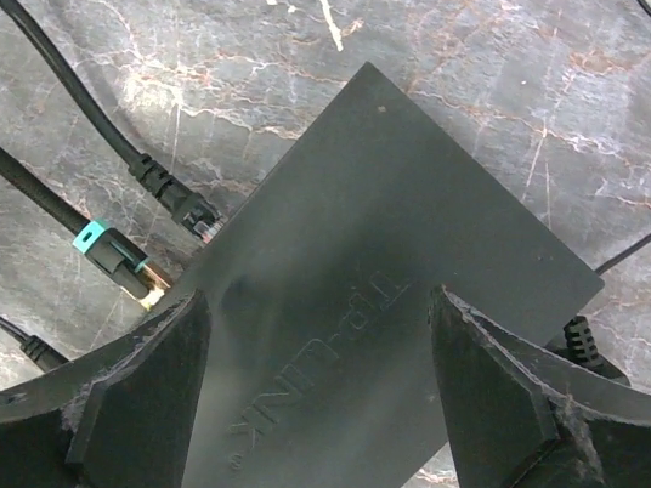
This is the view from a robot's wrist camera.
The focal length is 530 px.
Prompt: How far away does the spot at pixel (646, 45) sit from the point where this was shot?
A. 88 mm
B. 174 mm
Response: B

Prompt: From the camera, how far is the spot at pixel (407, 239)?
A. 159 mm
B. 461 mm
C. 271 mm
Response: A

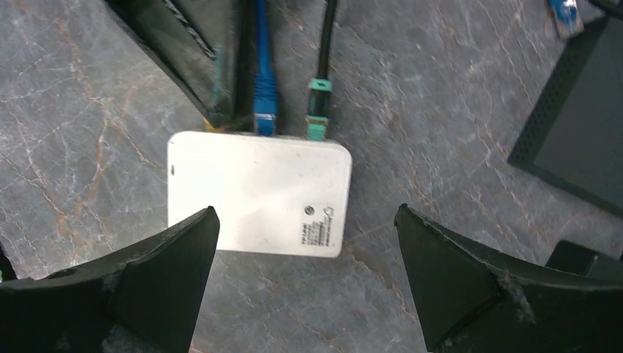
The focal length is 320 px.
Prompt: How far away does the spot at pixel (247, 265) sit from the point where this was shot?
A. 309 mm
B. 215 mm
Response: B

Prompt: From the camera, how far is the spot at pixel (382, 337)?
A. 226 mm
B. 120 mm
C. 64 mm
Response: A

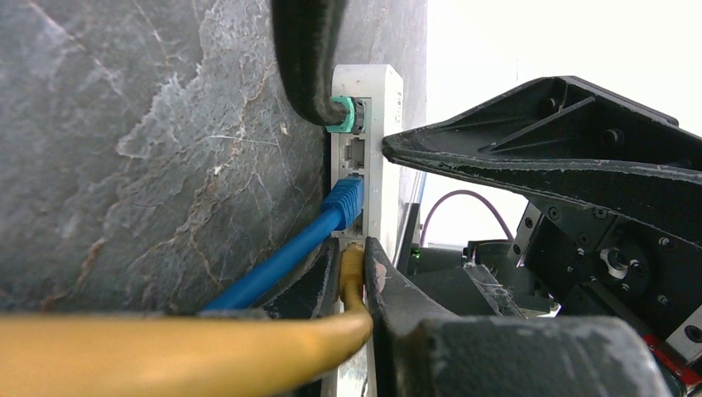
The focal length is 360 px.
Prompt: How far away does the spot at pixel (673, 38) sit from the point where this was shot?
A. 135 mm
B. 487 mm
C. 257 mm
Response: B

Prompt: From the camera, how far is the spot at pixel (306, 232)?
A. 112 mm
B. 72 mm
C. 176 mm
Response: A

